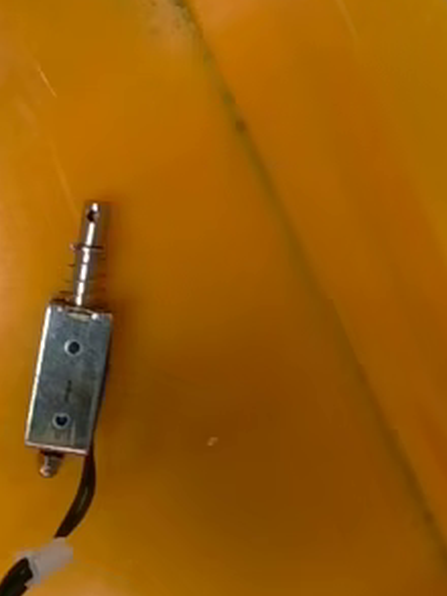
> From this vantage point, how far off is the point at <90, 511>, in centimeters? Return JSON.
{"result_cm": 18.4}
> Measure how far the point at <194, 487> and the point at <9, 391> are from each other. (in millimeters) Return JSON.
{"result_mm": 49}
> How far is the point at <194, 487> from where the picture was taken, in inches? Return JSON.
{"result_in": 7.4}
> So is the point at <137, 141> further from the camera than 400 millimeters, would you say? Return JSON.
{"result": false}
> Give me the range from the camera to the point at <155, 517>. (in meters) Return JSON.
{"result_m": 0.188}
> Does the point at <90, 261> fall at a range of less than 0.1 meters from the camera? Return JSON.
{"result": false}
